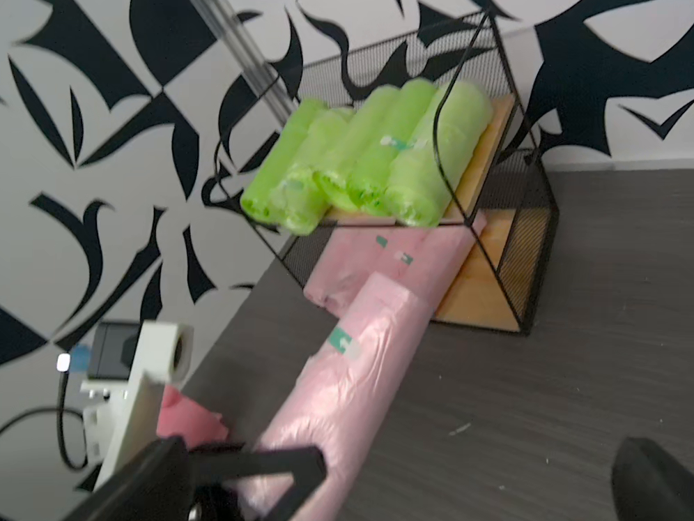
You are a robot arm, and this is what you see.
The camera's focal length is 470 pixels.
1. distance left right from fingers to the pink roll at x=334, y=411? Use a full sentence.
The side-to-side move that centers the gripper on the pink roll at x=334, y=411 is 4.4 centimetres to the left.
2. What is the depth gap between the gripper fingertips and the pink roll at x=334, y=411, along the approach direction only? Use a full sentence.
The approach depth from the fingertips to the pink roll at x=334, y=411 is about 12.1 centimetres.
